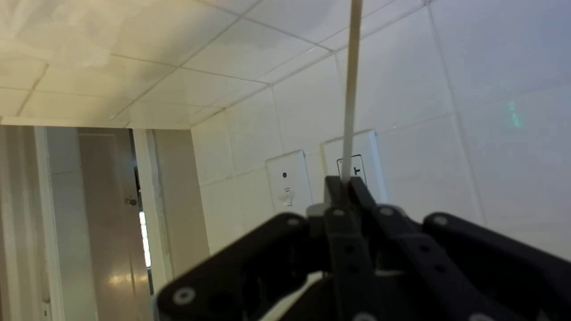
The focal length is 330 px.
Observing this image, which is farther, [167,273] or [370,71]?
[167,273]

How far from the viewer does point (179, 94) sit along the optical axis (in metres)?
0.452

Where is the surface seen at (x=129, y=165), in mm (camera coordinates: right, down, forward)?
(-1535, 36, 3193)

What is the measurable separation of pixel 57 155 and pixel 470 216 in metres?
1.685

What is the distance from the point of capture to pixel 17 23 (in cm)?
21.1

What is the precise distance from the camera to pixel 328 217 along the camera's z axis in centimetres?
12.5

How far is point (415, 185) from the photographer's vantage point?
33.9cm

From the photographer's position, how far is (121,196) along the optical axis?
10.094 ft

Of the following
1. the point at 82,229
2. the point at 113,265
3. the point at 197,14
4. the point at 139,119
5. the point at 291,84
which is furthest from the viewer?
the point at 113,265

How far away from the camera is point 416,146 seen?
0.337 meters

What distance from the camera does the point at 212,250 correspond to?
0.584m

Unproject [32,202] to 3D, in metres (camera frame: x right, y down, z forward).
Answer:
(-1.197, 0.192, 1.543)

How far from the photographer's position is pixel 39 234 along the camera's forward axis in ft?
4.798

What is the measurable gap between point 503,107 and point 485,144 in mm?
35

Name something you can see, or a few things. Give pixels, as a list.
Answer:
- stirrer (352, 89)

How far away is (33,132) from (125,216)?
1.714m

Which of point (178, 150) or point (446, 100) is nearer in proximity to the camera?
point (446, 100)

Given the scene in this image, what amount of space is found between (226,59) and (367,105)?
16.9 cm
